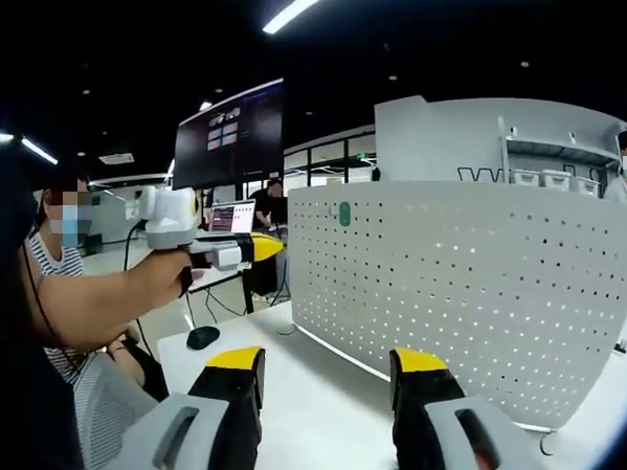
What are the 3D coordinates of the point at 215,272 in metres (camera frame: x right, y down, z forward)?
(-0.353, 0.131, 0.731)

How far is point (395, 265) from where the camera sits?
0.334 m

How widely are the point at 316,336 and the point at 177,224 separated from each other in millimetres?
448

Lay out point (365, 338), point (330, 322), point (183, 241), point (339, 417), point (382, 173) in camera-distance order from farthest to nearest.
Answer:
point (382, 173), point (330, 322), point (365, 338), point (339, 417), point (183, 241)

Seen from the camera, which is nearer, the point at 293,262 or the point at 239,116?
the point at 293,262

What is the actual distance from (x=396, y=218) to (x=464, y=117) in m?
2.840

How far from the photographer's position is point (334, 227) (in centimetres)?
43.1

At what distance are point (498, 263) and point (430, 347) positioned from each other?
0.172 meters

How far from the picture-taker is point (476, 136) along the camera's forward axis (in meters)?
1.954

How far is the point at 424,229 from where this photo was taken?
291 mm

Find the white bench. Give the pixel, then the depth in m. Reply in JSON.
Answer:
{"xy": [320, 402], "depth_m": 0.309}

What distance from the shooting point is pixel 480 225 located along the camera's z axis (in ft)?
0.739

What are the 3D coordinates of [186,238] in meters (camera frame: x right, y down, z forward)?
(-0.148, 0.002, 0.230)

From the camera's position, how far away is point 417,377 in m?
0.061

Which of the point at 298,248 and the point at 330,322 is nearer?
the point at 330,322

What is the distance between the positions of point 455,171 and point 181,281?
289.1 centimetres

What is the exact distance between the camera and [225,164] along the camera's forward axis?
717mm

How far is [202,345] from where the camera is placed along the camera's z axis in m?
0.454
